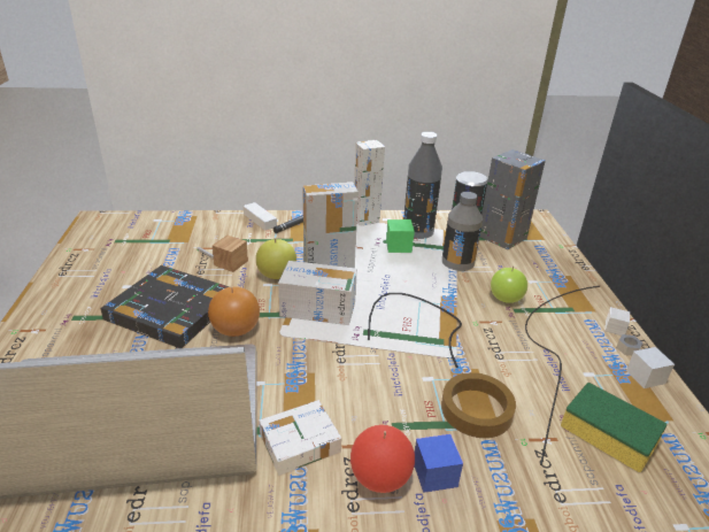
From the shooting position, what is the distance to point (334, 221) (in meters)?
0.996

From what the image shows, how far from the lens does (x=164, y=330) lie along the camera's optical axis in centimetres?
87.3

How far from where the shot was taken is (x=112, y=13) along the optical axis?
4.059 feet

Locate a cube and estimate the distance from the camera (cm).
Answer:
(649, 367), 82.7 cm

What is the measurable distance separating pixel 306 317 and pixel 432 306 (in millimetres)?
224

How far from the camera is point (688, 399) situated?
2.721ft

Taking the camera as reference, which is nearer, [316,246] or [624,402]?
[624,402]

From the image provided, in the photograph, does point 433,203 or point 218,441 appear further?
point 433,203

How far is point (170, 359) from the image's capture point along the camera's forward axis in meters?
0.546

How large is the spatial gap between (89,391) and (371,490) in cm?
33.1

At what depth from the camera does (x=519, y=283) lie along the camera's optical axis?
979 millimetres

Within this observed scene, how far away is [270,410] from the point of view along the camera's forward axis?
0.779 metres

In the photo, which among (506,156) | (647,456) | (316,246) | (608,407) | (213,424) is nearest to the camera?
(213,424)

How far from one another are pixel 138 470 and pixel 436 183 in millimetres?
748

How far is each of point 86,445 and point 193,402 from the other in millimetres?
133

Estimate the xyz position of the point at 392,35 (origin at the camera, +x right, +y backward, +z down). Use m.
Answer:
(0.088, -1.308, -0.537)

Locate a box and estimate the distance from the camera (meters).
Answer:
(317, 292), 0.911 meters

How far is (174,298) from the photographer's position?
944 millimetres

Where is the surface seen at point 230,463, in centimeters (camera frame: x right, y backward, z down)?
(-14.7, -67.0, 23.5)
